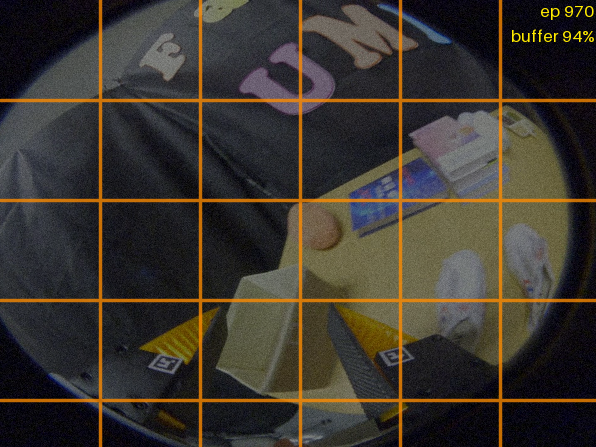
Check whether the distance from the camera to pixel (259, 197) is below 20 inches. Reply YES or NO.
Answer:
NO
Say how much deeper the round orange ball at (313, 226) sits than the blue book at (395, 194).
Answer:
3.1 inches
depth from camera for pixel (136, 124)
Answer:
22.6 inches
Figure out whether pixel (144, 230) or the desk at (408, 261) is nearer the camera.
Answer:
The desk at (408, 261)
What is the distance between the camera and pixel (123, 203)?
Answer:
19.6 inches
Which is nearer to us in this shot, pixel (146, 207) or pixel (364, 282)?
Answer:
Pixel (364, 282)
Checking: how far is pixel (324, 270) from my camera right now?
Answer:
21.6 inches
